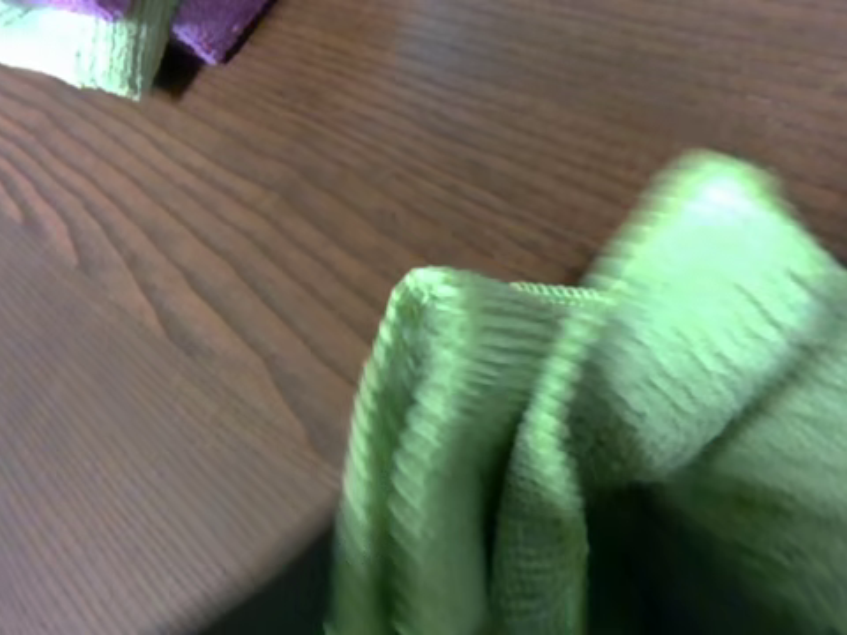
fingertips—the green cloth at (733, 441) distance? I need it in centimeters. Write numbers in words.
Seven centimetres.
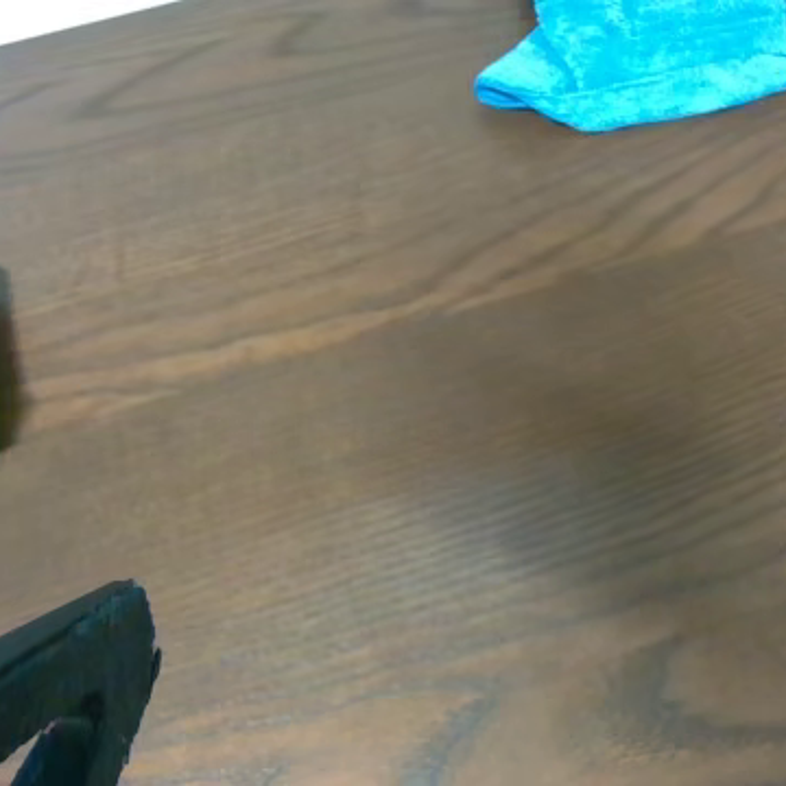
fingertips—the cloth at (623, 62) distance? I need it in centimeters. Write numbers in words.
Forty-one centimetres.
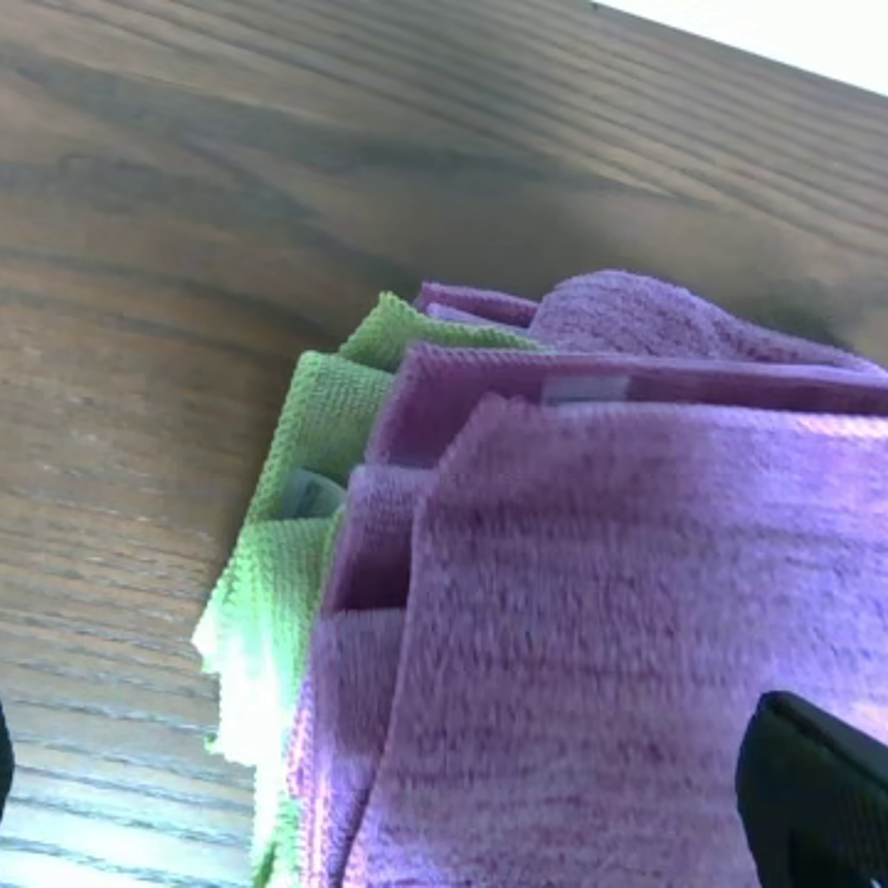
fingertips—the green cloth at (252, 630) distance? I need it in centimeters. Write numbers in words.
Nine centimetres.
